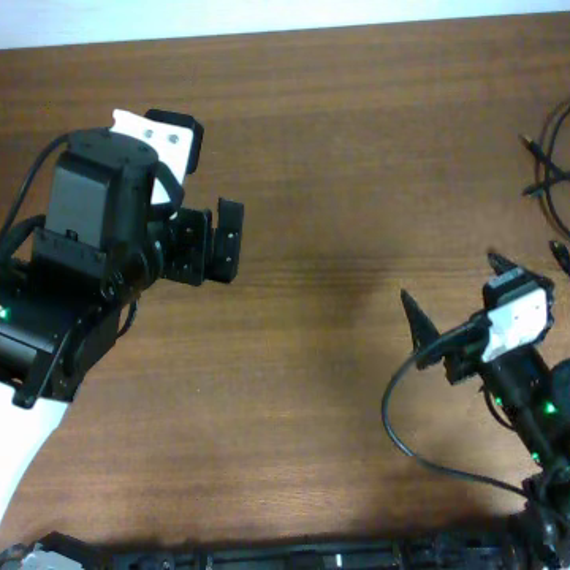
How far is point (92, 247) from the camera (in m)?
0.440
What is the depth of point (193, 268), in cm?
57.0
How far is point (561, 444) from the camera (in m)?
0.601
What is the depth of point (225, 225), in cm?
57.7
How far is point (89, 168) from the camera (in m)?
0.421
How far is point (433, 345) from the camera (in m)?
0.666
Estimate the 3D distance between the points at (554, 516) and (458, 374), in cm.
14.9
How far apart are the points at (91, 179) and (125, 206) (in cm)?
3.5
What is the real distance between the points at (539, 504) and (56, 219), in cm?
45.4
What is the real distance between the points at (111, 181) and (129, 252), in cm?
8.3
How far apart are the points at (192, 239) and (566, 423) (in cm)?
32.8
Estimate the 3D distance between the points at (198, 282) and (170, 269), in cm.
2.5
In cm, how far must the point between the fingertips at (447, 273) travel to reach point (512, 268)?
6.3
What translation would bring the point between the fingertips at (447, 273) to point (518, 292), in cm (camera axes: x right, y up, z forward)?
7.2, -1.9, -0.2
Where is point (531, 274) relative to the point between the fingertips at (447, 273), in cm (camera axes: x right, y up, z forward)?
7.0, -0.2, -4.1
